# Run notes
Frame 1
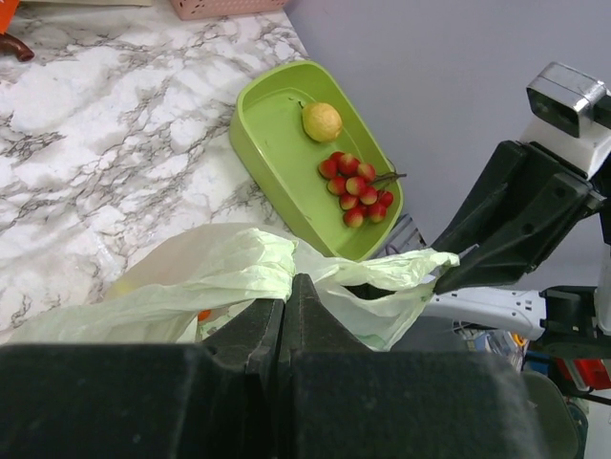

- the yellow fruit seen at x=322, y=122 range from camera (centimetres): 72
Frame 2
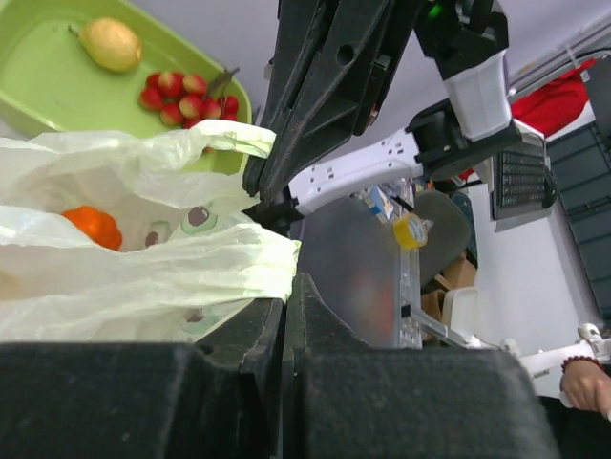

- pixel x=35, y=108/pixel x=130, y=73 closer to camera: pixel x=35, y=108
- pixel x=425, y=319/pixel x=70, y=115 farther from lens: pixel x=425, y=319
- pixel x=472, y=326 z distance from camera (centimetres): 220
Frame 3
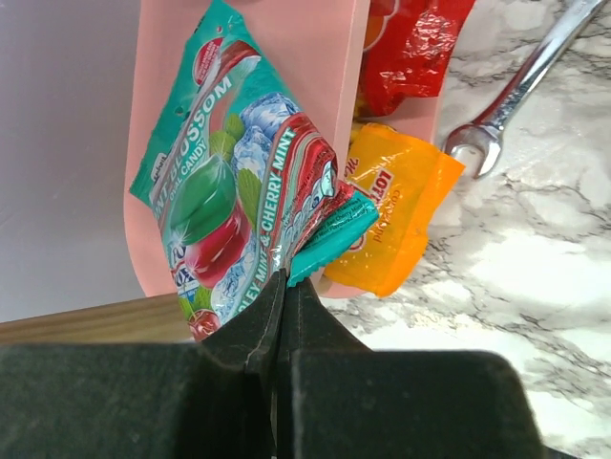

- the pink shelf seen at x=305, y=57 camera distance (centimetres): 19
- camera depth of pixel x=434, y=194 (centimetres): 30
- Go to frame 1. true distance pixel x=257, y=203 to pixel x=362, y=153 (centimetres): 28
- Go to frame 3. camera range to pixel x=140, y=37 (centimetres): 27
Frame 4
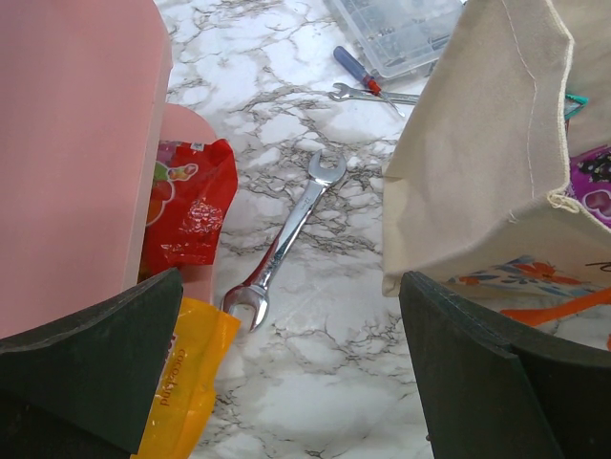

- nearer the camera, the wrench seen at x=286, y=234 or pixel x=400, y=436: pixel x=400, y=436
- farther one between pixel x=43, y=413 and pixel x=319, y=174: pixel x=319, y=174
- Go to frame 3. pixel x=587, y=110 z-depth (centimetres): 29
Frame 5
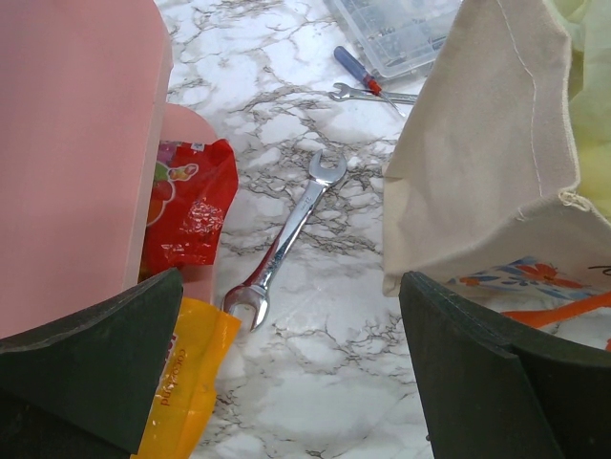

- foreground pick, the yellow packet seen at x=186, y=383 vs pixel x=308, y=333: yellow packet seen at x=186, y=383
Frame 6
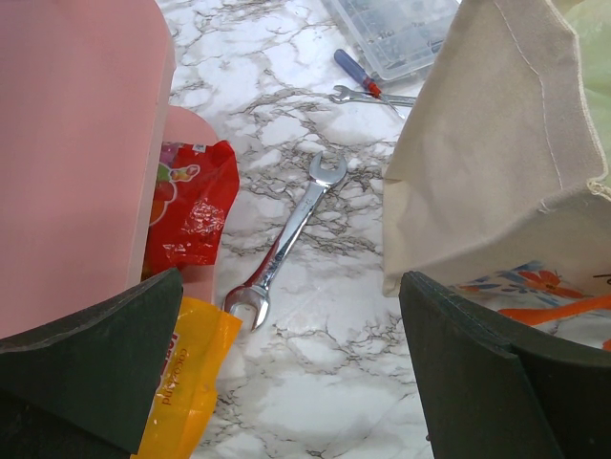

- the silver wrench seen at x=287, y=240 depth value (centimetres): 41
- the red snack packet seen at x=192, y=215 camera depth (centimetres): 33
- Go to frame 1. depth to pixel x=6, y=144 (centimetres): 44
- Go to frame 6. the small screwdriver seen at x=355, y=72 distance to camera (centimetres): 48
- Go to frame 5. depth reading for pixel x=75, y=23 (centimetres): 26
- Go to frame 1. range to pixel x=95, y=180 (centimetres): 49
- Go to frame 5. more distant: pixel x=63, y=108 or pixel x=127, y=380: pixel x=63, y=108
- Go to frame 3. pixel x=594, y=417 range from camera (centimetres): 29
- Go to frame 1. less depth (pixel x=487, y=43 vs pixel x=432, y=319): pixel x=487, y=43
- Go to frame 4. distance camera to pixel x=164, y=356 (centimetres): 13
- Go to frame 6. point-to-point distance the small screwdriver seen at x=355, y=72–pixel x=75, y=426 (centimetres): 48
